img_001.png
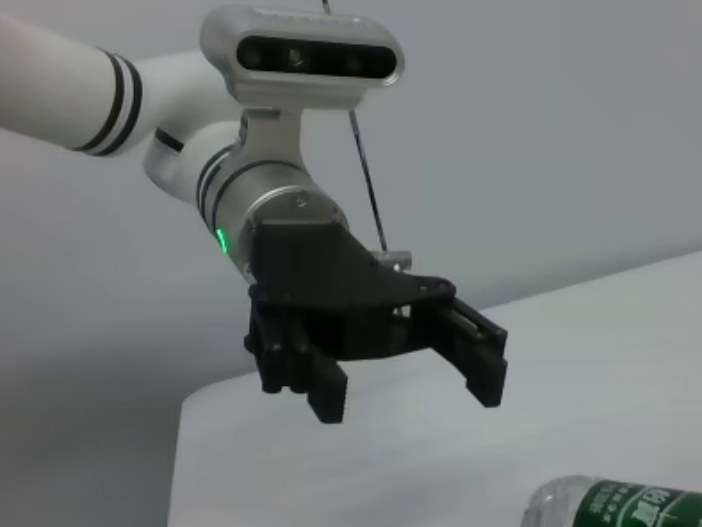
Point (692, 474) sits 57 cm from the camera.
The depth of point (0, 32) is 54 cm.
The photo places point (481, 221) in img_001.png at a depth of 92 cm.
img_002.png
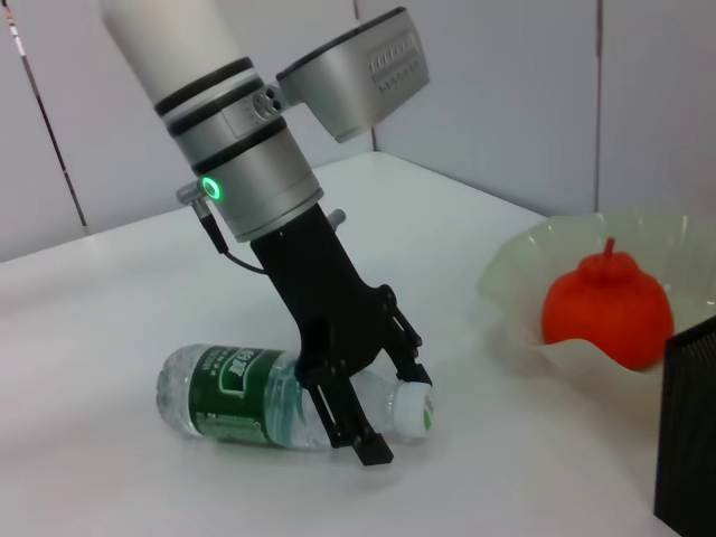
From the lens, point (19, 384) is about 56 cm away.
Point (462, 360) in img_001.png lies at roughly 48 cm from the camera.
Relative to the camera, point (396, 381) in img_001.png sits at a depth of 80 cm.
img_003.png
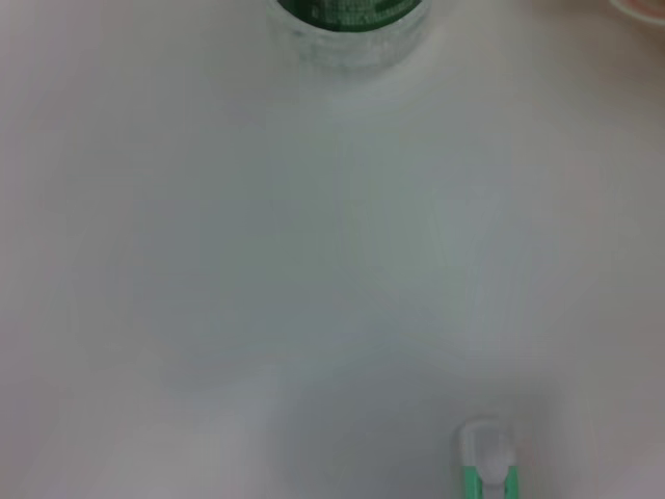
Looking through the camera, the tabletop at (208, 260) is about 21 cm away.
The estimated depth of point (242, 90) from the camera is 23 cm.
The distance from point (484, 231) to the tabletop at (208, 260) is 9 cm.
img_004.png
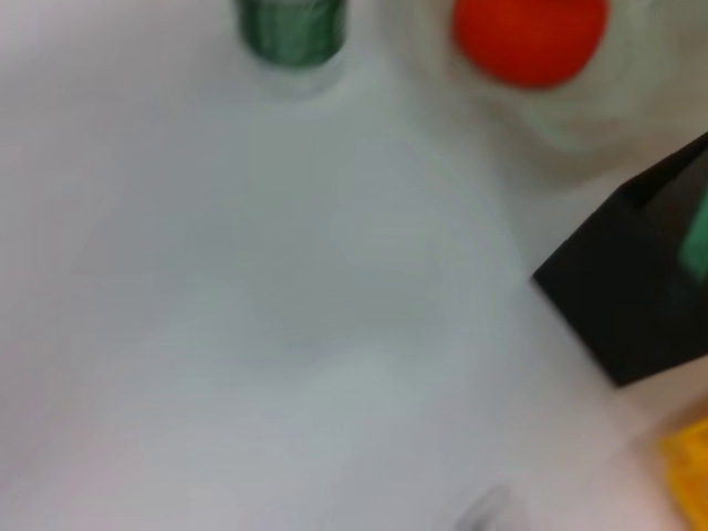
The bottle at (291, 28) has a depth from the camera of 32 cm.
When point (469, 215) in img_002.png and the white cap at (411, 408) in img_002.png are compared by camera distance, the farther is point (469, 215) in img_002.png.
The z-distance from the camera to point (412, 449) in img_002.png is 43 cm.
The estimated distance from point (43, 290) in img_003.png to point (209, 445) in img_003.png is 8 cm.
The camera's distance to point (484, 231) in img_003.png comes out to 21 cm.
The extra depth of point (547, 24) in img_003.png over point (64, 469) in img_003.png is 4 cm.
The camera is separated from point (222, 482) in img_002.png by 43 cm.
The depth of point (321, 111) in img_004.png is 38 cm.
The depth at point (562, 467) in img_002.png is 40 cm.
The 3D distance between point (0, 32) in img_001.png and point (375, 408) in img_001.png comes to 36 cm.
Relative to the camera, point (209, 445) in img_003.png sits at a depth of 20 cm.
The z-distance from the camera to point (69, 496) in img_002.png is 43 cm.
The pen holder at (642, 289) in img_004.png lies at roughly 27 cm from the camera.
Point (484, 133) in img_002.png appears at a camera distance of 75 cm.
